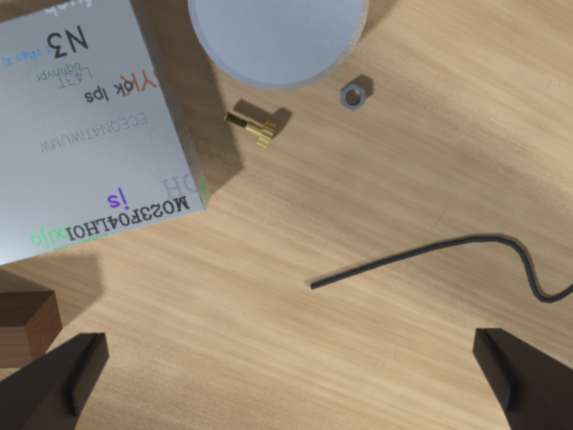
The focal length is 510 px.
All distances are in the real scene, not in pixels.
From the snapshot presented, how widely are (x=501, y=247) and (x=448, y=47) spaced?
0.128 m

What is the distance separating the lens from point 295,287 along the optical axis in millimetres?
326

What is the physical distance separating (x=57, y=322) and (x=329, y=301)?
17.4 centimetres

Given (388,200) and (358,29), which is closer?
(358,29)

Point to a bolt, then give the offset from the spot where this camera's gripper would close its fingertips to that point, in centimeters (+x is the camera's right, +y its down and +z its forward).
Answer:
(254,129), offset (-1.8, -7.7, 15.8)

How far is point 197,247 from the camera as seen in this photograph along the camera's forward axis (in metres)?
0.315

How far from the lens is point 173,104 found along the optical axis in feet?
0.886

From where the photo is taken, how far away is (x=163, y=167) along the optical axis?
10.64 inches

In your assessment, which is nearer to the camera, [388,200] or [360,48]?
[360,48]

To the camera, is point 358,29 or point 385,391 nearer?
point 358,29

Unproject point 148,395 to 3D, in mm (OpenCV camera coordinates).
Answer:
(-95, 124, 353)

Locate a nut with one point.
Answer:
(360, 100)

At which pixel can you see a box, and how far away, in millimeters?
(46, 137), 264 millimeters

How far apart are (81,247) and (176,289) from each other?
0.063 m

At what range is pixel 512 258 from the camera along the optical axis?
32.1 centimetres

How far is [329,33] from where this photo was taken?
0.789 ft

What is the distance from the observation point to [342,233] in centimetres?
31.4

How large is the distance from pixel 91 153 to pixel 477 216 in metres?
0.225

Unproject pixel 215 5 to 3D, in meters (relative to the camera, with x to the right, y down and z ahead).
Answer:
(-0.033, -0.096, 0.236)

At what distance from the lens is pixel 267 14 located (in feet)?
0.778
